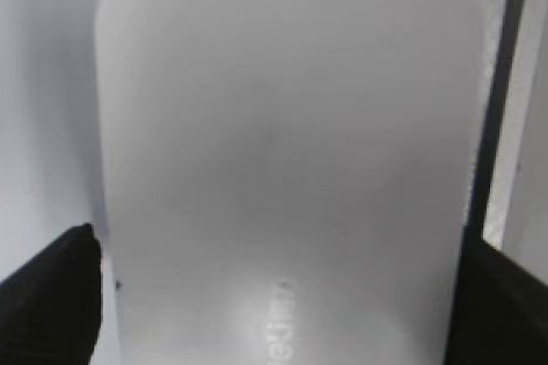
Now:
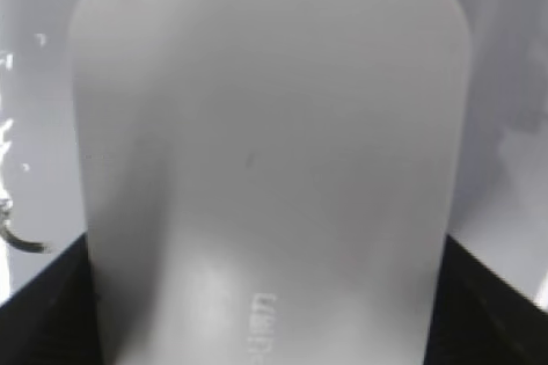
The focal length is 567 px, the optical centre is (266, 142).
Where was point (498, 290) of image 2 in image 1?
on the gripper
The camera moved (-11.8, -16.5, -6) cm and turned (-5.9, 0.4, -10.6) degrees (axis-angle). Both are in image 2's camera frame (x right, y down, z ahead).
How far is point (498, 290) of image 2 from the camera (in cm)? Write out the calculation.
Same point in image 1: it moves with the camera, so can't triangulate
Depth ≈ 8.8 cm
